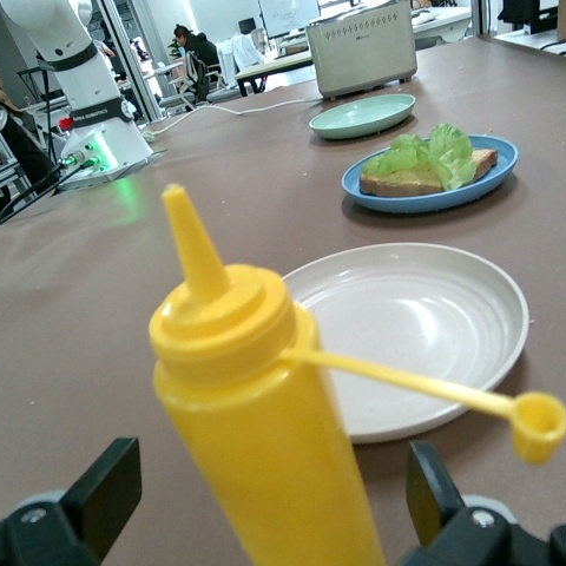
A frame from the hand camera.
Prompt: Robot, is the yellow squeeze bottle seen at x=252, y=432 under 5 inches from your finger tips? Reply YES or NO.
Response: YES

